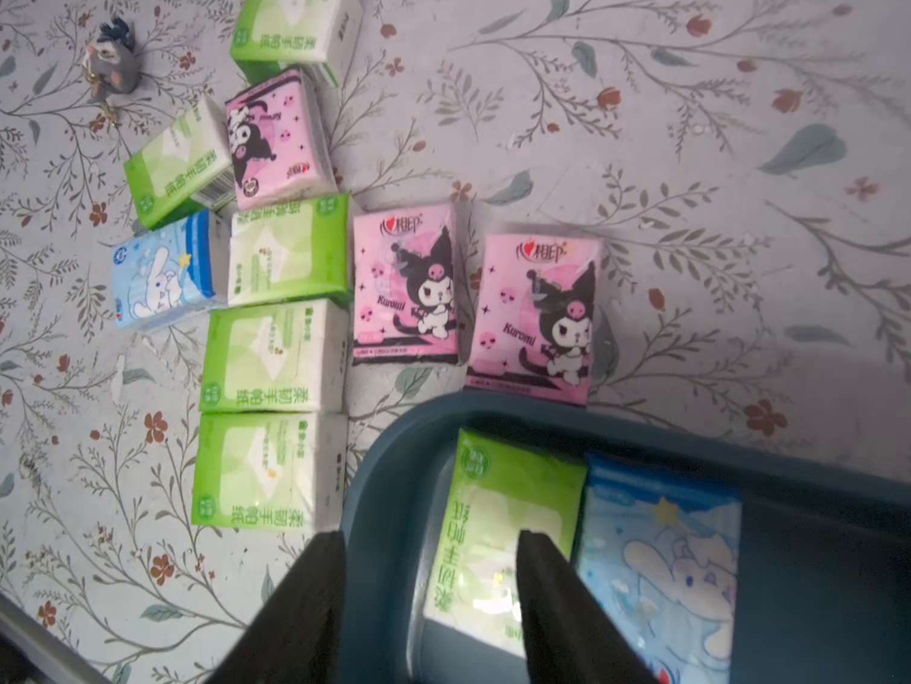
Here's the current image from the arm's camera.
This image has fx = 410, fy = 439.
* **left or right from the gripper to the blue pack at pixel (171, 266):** left
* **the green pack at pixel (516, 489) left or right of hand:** right
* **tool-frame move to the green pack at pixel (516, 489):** right: 0.034 m, down: 0.038 m, forward: 0.056 m
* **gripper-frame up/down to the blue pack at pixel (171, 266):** up: 1 centimeter
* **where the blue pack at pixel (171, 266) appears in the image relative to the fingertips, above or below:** above
